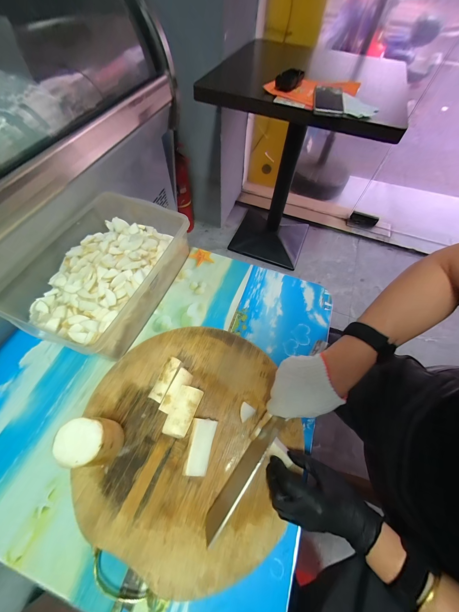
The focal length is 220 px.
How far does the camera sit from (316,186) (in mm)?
1592

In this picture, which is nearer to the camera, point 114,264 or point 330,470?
point 330,470

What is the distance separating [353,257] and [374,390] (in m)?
1.045

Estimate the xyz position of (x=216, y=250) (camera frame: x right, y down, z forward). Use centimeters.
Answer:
(-7.5, -33.1, 130.1)

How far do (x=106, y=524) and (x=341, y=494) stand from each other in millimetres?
348

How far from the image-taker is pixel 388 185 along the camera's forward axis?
5.450ft

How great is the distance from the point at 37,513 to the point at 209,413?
307mm

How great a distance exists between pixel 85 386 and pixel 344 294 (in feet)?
3.873

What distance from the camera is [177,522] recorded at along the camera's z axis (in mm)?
334

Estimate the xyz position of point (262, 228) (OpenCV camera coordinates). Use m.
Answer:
(0.201, -0.477, 1.357)

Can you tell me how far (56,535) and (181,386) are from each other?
283 mm

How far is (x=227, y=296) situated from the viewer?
54.9 cm

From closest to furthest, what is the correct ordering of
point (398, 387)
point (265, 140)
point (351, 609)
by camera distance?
point (351, 609)
point (398, 387)
point (265, 140)

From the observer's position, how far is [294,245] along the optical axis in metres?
1.264

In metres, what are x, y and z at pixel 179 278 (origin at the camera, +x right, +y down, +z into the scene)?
(-0.131, -0.074, 0.576)

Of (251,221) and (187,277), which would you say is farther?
(251,221)

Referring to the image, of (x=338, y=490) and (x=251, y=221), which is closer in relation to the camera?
(x=338, y=490)

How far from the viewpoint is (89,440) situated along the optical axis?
301 millimetres

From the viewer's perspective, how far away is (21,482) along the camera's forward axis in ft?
1.204

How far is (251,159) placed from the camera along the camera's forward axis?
1528 millimetres

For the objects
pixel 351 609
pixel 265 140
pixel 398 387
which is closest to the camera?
pixel 351 609

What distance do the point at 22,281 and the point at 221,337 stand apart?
0.437m

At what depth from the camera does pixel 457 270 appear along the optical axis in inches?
11.31
